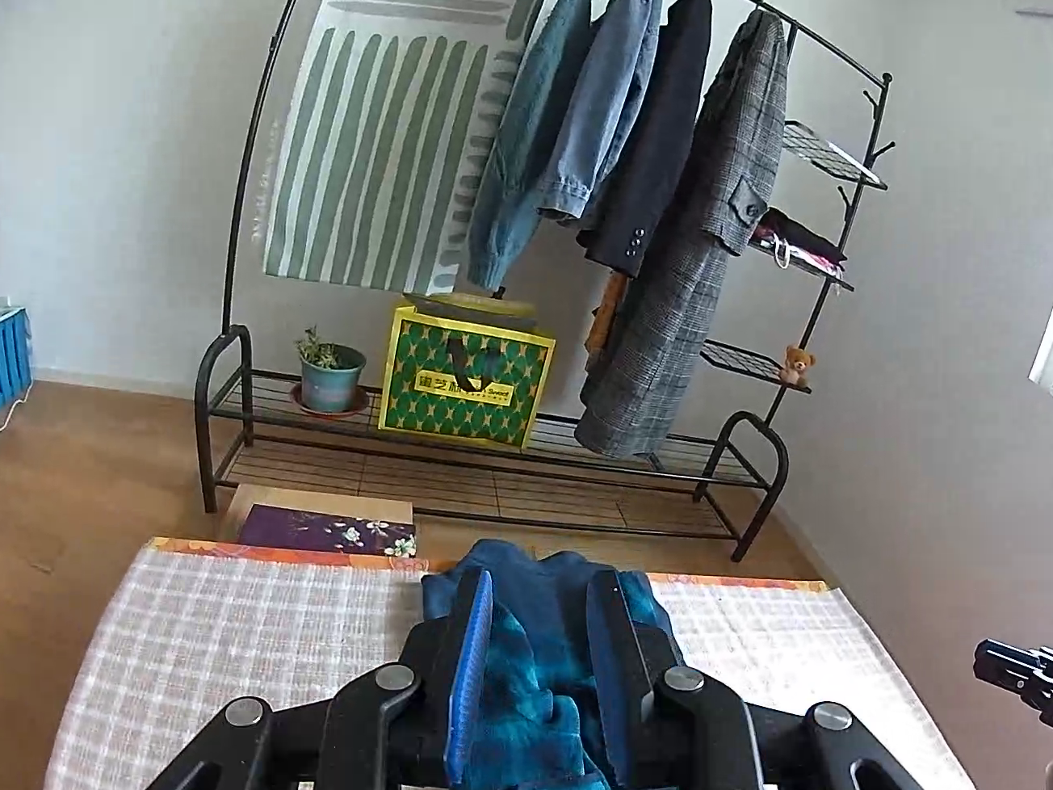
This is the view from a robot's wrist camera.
Input: Which is the shorter object by length in real life, the potted plant @ (x=329, y=367) or the yellow-green bag @ (x=468, y=382)?
Output: The potted plant
Input: In the picture, is the grey plaid coat @ (x=635, y=389) further left or further right than the yellow-green bag @ (x=468, y=382)?
Output: Right
Input: Using the black metal clothes rack @ (x=693, y=466) as the anchor, say whether the yellow-green bag @ (x=468, y=382) is right or left of it in the image.
Output: Left
Input: Is the grey plaid coat @ (x=635, y=389) positioned on the right or on the left of the potted plant @ (x=329, y=367), as seen in the image?
Output: Right
